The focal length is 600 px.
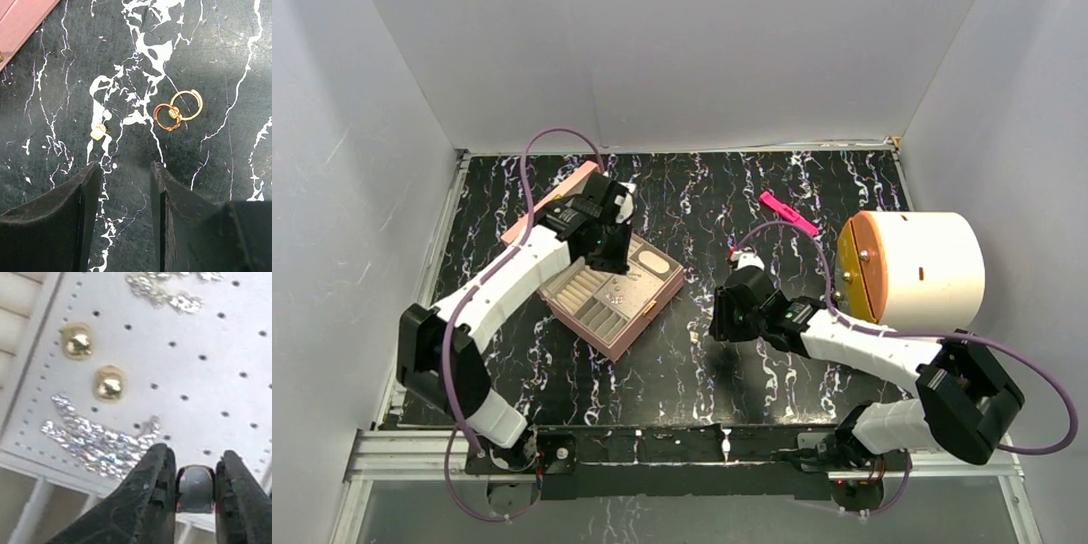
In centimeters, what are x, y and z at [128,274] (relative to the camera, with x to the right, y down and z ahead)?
(-0.2, -4.5, 20.2)

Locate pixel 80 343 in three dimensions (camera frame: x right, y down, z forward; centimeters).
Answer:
(-1.8, -2.2, 20.8)

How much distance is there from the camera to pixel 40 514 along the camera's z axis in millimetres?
232

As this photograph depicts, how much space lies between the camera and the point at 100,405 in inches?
8.54

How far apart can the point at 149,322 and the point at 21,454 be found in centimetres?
6.6

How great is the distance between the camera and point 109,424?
0.719ft

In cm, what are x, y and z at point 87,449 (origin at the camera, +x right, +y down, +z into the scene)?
(-1.7, 1.5, 22.1)

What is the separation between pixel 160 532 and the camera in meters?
0.100

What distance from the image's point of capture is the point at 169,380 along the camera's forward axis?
0.705 ft

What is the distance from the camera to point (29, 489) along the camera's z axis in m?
0.229

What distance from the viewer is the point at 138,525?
0.306 ft

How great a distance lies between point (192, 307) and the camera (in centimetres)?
20.6

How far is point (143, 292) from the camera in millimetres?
203
